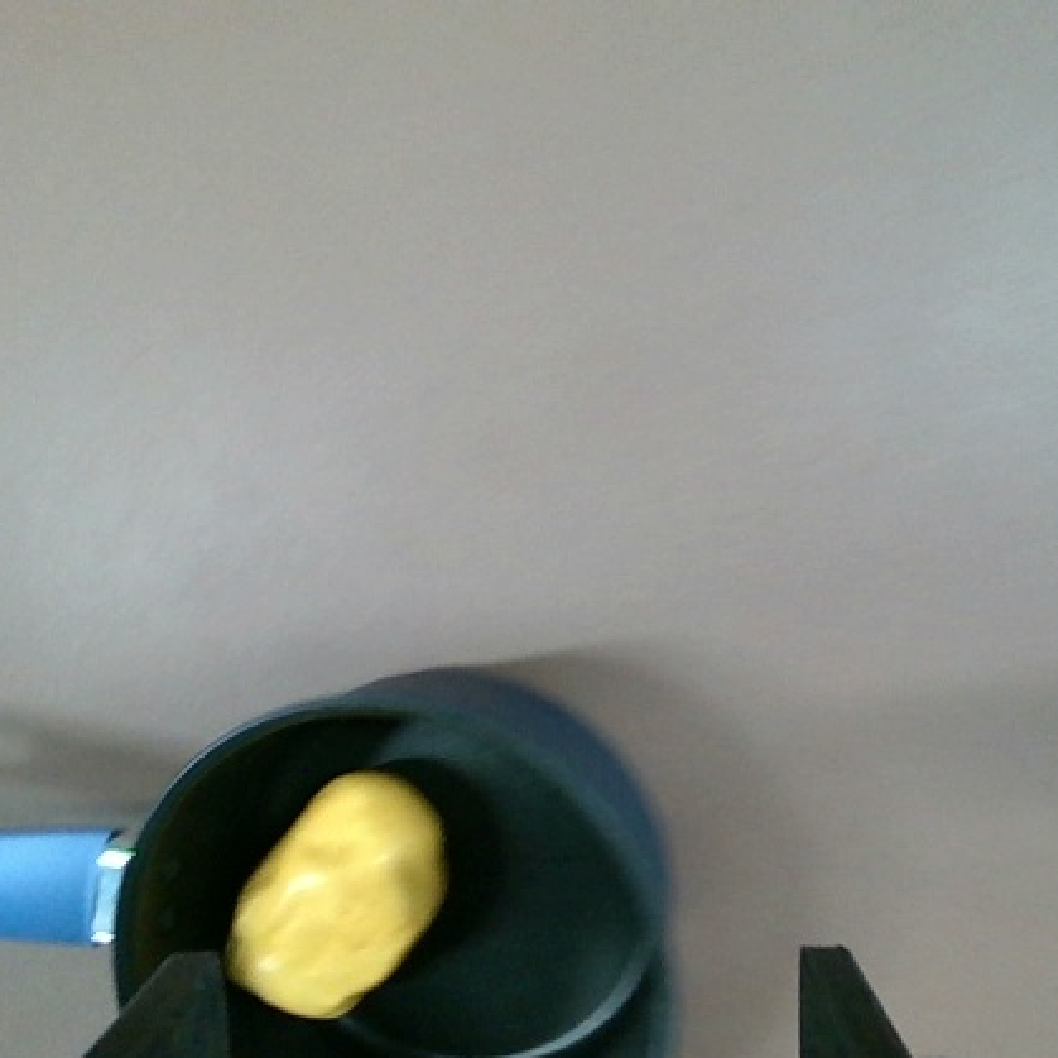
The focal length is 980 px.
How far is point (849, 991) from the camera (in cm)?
13.0
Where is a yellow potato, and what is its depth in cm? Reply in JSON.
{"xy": [349, 890], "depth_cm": 28.4}
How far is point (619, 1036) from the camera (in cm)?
31.7
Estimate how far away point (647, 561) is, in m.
0.333
